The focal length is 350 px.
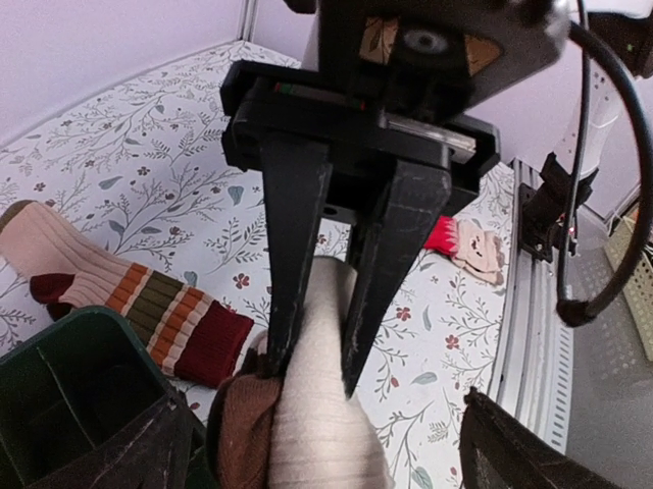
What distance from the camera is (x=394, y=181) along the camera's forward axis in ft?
0.326

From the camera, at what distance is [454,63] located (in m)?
0.055

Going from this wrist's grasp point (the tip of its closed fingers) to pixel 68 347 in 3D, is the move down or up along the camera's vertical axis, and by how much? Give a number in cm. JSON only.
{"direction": "down", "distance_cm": 2.3}

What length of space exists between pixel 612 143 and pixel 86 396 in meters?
0.945

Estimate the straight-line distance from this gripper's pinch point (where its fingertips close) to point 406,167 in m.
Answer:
0.078

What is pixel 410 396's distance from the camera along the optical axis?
0.965ft

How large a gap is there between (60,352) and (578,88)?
879 mm

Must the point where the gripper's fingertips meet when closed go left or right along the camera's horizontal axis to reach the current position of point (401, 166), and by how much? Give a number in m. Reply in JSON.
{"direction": "right", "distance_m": 0.023}

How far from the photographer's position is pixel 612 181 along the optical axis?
0.595 m

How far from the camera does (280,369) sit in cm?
10.1

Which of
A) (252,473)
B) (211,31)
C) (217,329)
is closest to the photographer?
(252,473)

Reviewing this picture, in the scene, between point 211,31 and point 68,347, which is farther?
point 211,31

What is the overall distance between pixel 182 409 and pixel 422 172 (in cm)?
10.2

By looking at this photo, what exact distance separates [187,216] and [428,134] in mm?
316

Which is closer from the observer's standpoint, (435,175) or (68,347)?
(435,175)

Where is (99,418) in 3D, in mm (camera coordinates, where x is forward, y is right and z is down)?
(209, -176, 140)

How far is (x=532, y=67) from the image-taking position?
0.045m

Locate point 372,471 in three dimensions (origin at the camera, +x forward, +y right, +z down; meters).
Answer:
(0.087, 0.015, 0.069)

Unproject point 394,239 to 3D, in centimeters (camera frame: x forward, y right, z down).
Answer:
(10.1, 2.1, 0.0)

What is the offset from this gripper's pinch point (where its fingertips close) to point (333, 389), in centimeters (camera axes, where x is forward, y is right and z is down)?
(0.1, 0.3, -0.8)

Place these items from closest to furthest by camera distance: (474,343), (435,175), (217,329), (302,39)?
(435,175), (217,329), (474,343), (302,39)

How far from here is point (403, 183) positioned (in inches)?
3.92

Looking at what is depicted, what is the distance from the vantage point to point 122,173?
15.00 inches

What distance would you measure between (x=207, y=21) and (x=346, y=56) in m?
0.787

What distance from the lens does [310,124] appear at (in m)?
0.101

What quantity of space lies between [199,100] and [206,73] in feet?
0.366
